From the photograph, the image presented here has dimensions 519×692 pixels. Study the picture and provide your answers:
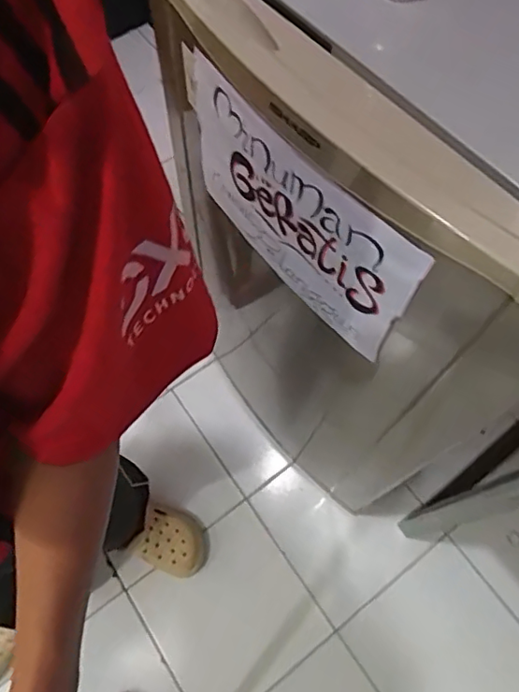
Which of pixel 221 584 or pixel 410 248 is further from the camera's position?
pixel 221 584

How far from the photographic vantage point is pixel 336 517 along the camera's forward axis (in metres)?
1.21

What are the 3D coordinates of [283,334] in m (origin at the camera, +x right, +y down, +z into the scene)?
(0.056, -0.031, 1.292)

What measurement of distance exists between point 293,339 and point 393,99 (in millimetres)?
886

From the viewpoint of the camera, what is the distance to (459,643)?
1.14 m

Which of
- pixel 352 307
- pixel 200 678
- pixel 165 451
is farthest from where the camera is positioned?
pixel 165 451

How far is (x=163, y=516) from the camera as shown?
1153 mm

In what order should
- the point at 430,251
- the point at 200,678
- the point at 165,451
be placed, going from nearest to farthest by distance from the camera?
the point at 430,251, the point at 200,678, the point at 165,451

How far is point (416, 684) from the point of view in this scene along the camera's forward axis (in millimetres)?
1115

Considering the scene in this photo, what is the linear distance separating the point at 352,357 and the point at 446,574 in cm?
46.8

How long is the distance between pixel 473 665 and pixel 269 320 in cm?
78.6

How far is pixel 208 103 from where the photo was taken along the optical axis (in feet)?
1.72

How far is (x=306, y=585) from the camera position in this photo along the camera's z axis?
1.17m

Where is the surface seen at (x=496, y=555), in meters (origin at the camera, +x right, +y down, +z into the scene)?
(0.475, 0.415, 1.180)

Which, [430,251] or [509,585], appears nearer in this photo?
[430,251]

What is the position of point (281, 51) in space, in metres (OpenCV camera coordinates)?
(0.018, -0.240, 0.431)

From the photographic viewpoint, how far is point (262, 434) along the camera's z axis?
126.4cm

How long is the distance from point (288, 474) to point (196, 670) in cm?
40.2

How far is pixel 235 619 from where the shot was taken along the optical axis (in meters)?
1.15

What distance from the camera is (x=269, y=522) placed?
120.9 centimetres

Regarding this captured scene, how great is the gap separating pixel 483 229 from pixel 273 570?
0.98 meters

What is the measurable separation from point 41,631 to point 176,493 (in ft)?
2.85

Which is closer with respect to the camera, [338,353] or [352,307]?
[352,307]
